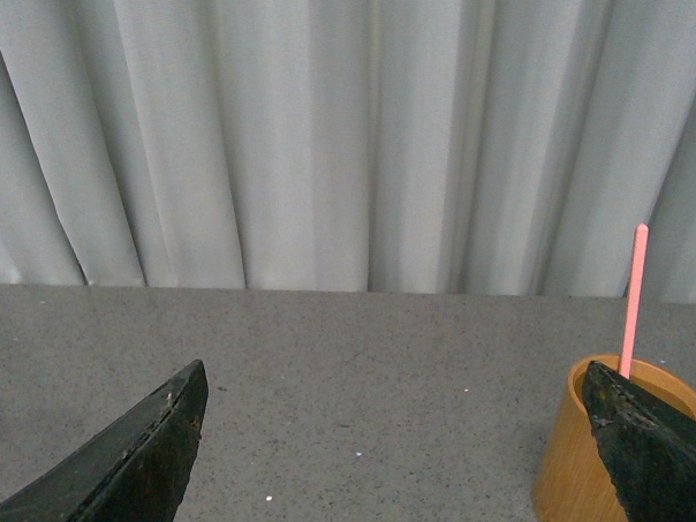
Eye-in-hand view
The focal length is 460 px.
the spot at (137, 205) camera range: 60.1 centimeters
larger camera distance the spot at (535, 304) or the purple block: not visible
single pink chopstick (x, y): (633, 300)
